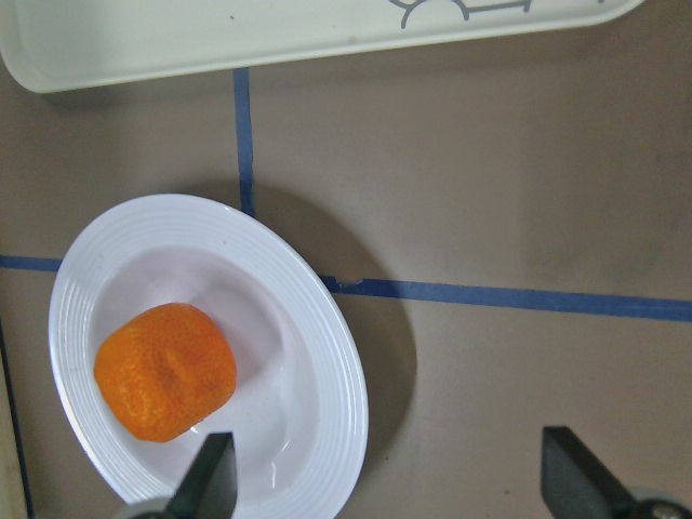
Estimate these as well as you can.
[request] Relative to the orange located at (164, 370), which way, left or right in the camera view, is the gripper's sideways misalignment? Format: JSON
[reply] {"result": "right"}
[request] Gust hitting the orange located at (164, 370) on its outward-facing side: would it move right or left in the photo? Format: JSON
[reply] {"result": "right"}
